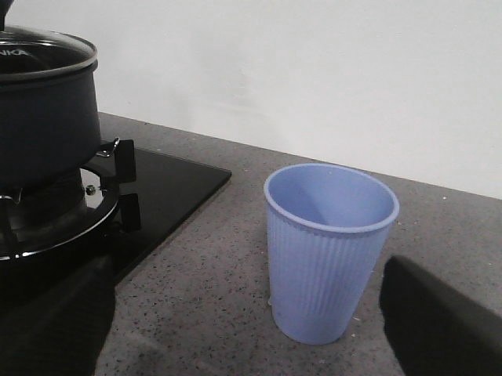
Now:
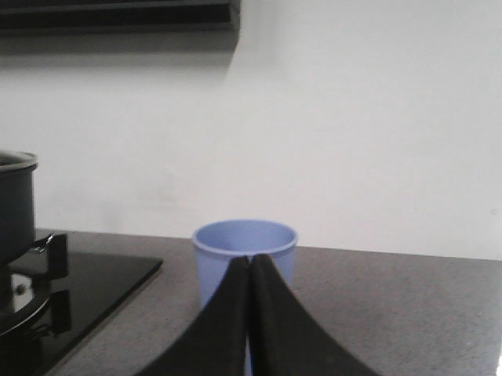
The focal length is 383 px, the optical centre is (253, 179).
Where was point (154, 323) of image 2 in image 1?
[219, 248]
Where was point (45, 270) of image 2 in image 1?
[114, 174]
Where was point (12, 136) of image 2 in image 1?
[82, 11]
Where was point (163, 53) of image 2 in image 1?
out of view
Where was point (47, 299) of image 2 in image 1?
[116, 202]
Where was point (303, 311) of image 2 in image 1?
on the gripper
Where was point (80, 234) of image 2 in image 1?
[150, 128]
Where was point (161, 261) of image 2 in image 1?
[229, 174]
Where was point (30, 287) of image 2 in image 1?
[100, 188]
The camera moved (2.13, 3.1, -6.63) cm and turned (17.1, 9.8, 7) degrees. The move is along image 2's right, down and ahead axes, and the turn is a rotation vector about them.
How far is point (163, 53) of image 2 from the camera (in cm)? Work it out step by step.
In image 1: out of view, so can't triangulate
Depth ≈ 58.4 cm
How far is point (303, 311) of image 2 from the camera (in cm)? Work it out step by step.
In image 1: it moves with the camera, so can't triangulate
Depth ≈ 7.7 cm
